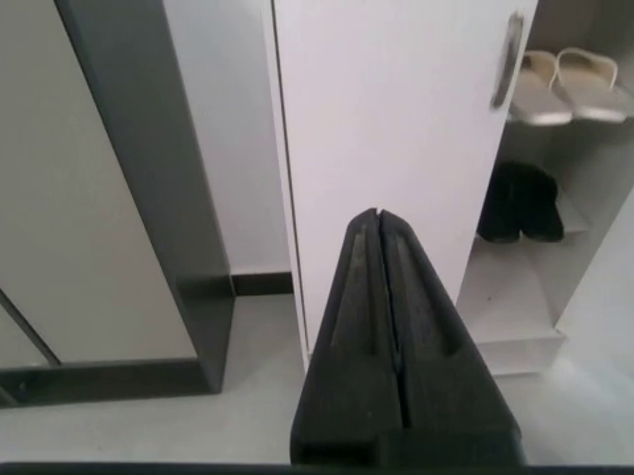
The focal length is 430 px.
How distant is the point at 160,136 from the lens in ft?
2.123

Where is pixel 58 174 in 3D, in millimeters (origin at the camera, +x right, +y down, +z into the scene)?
(-311, -76, 539)

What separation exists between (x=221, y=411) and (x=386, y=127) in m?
0.649

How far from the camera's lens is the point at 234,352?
95.7 cm

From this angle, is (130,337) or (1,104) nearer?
(1,104)

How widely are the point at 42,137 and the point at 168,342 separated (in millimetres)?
392

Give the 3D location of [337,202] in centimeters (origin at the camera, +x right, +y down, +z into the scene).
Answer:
(2.8, -4.5, 56.1)

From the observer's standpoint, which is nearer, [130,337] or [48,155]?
[48,155]

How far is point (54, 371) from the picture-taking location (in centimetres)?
83.8

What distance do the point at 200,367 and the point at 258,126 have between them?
0.460 metres

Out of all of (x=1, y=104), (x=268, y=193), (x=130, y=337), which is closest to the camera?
(x=1, y=104)

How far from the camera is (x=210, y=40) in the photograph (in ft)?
2.326

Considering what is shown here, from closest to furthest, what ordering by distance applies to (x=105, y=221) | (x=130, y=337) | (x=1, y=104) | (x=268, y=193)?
(x=1, y=104)
(x=105, y=221)
(x=130, y=337)
(x=268, y=193)

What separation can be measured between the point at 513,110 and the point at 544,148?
33.6 centimetres

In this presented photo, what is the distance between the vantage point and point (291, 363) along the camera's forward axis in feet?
3.043

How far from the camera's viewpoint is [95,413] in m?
0.861

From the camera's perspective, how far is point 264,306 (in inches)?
41.05

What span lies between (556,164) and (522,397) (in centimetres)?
47.0

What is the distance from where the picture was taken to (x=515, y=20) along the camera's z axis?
41.1 cm

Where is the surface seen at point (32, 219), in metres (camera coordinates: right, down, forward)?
(-0.367, -0.023, 0.579)

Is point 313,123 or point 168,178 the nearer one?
point 313,123

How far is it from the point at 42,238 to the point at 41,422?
18.30 inches

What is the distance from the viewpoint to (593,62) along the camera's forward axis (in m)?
0.594
